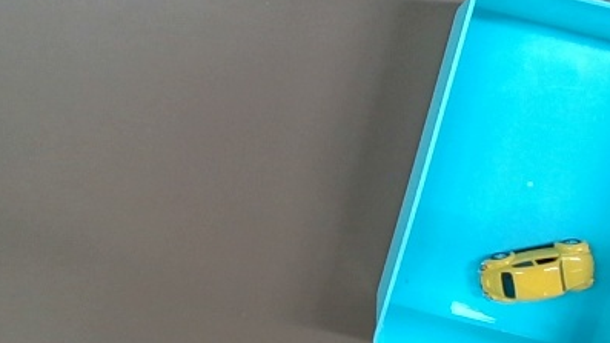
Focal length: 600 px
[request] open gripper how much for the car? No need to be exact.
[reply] 5 cm
